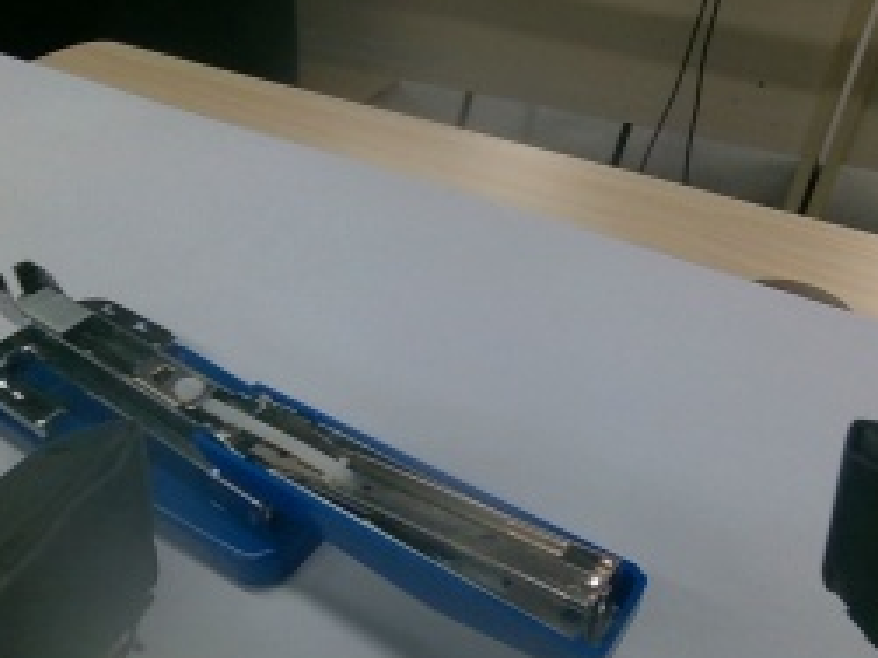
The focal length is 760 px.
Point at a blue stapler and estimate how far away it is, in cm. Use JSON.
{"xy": [274, 481], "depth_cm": 18.3}
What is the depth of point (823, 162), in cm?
125.7
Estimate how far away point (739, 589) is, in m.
0.193
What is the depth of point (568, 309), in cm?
28.1
